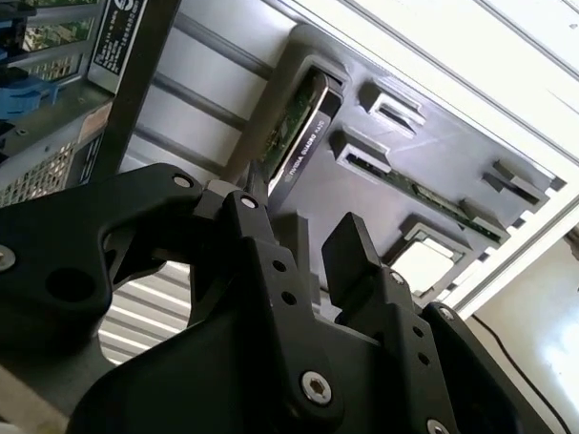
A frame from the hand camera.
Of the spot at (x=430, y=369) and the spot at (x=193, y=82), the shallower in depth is the spot at (x=430, y=369).
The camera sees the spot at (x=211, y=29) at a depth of 229 millimeters.
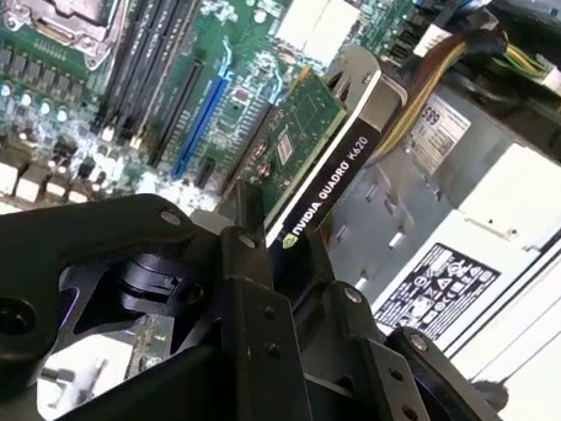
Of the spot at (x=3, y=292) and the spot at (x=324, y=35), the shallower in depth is the spot at (x=3, y=292).
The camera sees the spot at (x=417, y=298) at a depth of 296 millimeters.
